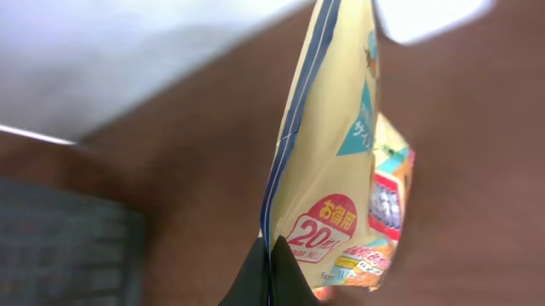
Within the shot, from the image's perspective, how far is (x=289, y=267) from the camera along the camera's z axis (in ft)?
0.23

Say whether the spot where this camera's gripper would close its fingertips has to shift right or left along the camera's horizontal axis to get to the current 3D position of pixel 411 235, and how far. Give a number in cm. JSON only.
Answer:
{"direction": "right", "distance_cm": 13.0}

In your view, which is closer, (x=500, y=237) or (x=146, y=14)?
(x=500, y=237)

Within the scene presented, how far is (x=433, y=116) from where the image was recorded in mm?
273

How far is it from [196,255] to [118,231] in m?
0.14

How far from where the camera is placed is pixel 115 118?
660mm

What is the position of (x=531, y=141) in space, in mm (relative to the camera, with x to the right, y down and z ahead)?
(214, -10, 226)

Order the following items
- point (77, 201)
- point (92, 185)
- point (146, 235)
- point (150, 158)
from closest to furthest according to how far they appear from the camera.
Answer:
point (77, 201)
point (146, 235)
point (150, 158)
point (92, 185)

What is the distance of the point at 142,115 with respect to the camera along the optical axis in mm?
594

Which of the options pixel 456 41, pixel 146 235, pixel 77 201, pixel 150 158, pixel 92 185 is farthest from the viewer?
pixel 92 185

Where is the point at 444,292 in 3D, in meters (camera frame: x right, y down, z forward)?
(0.146, 0.119, 0.233)

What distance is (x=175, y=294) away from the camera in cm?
40.5

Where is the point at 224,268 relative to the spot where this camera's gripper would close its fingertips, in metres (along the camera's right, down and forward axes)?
(-0.064, 0.120, 0.273)

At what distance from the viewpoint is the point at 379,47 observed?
0.33 meters

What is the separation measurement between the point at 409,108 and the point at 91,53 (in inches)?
19.90

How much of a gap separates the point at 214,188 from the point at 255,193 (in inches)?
3.16

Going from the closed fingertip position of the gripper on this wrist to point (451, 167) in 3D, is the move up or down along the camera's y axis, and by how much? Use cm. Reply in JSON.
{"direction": "up", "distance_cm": 2.1}

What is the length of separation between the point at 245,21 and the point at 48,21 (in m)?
0.29

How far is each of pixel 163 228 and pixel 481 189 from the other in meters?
0.44

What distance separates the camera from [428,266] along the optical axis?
243 millimetres

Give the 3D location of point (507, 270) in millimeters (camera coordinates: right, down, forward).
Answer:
(183, 92, 215)

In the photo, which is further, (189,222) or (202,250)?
(189,222)

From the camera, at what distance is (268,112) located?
39.5 centimetres

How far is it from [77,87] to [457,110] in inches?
25.12

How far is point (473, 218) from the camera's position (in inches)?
9.23

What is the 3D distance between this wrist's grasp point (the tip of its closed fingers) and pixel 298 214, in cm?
1.8

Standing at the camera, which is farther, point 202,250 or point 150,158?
point 150,158
